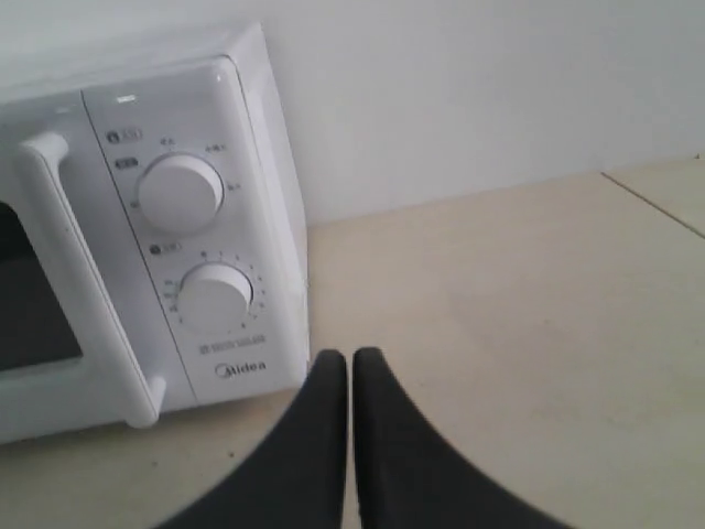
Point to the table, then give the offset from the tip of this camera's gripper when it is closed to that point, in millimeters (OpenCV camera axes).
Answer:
(655, 203), offset (342, -75, 494)

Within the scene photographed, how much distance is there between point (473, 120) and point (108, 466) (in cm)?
51.9

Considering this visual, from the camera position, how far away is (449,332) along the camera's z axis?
465mm

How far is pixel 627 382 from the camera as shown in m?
0.382

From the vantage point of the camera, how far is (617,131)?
0.683 meters

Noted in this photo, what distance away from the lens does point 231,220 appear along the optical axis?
13.24 inches

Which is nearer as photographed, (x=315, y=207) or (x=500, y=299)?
(x=500, y=299)

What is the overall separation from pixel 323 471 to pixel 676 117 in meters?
0.756

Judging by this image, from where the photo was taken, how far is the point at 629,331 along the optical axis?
1.411ft

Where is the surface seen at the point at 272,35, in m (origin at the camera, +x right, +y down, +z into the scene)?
(-0.085, -0.224, 0.593)

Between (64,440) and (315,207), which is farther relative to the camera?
(315,207)

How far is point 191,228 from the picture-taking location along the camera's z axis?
32.4 cm

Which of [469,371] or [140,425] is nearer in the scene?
[140,425]

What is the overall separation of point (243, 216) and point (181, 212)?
0.038 metres

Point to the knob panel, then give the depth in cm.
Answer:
[193,254], 34.4 cm

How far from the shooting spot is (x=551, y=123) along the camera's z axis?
0.671 m

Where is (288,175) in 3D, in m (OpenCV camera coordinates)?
(-0.059, -0.062, 0.507)

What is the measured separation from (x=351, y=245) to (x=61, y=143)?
388 mm

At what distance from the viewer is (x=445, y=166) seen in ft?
2.254
